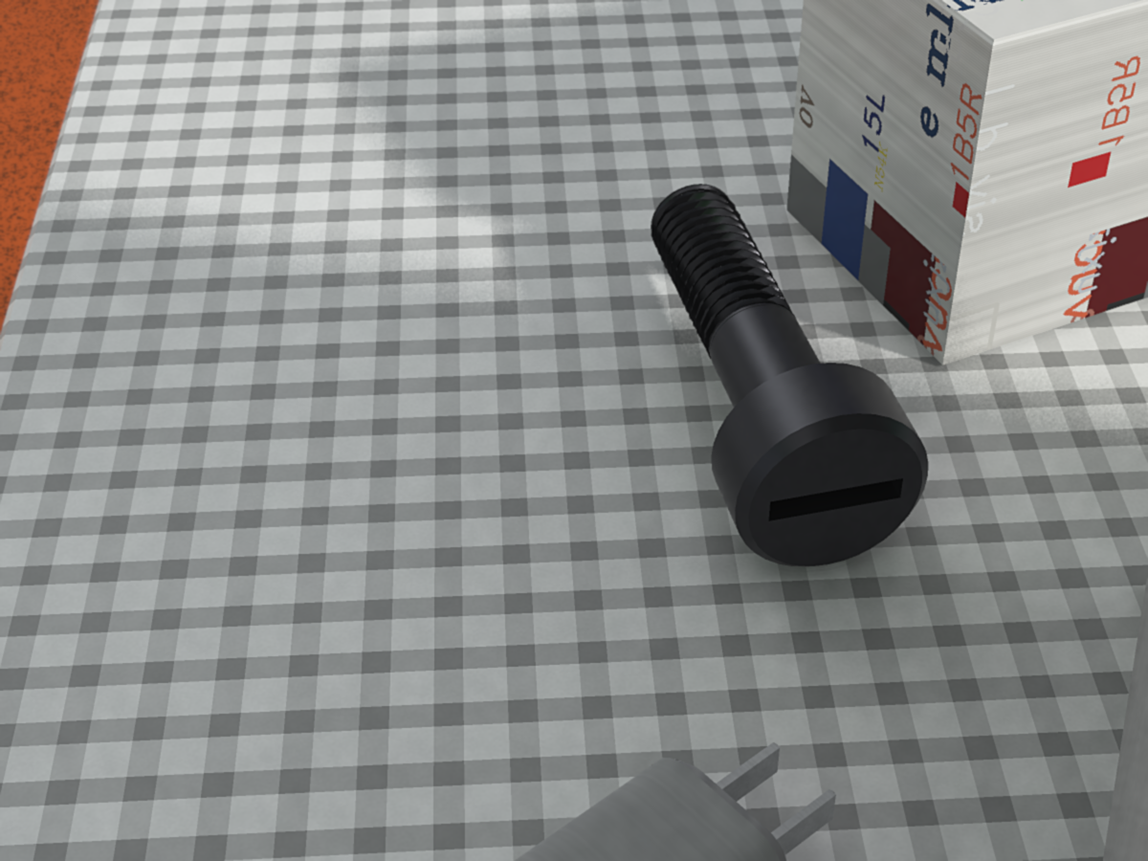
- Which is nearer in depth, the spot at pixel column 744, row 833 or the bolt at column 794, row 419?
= spot at pixel column 744, row 833
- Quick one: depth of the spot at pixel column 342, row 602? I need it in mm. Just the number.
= 349
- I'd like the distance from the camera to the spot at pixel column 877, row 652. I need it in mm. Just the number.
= 338
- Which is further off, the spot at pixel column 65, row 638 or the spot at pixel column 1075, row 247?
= spot at pixel column 1075, row 247
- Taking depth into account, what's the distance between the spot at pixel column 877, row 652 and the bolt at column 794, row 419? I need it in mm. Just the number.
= 46
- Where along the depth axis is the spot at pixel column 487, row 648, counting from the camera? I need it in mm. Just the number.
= 340
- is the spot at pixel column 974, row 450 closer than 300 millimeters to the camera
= no
